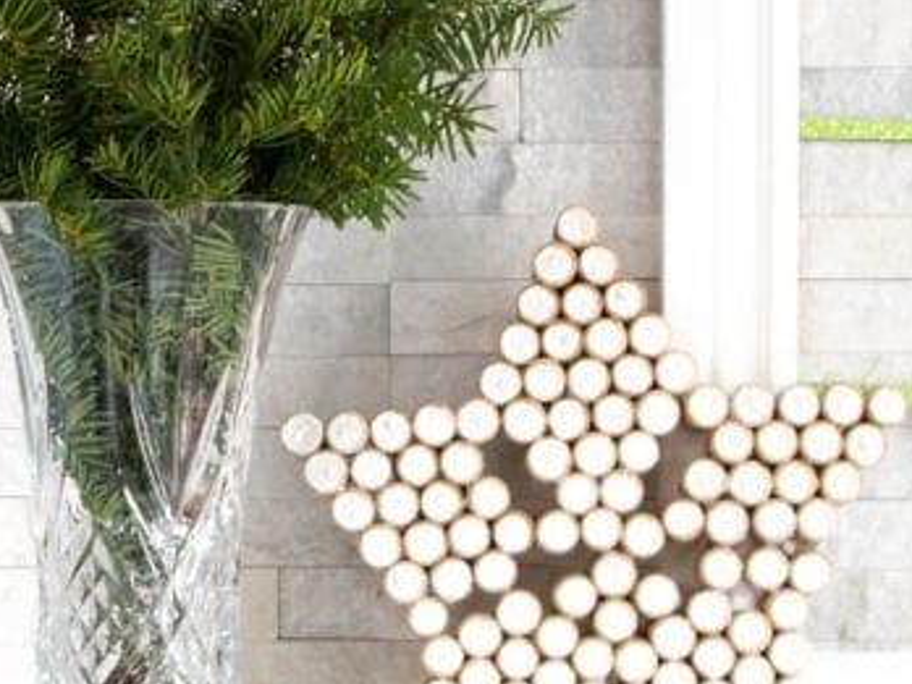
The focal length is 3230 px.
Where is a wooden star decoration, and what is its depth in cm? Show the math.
Location: (601, 535)
Edges: (300, 418), (805, 619)
Size in pixels = sqrt((805 - 300)^2 + (619 - 418)^2) = 544 px
Actual size: about 26.3 cm
Distance = focal length * actual size / size in pixels = 3230 * 26.3 / 544 = 156.2 cm
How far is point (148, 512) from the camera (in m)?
1.472
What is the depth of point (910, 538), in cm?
165.0
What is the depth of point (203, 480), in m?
1.478
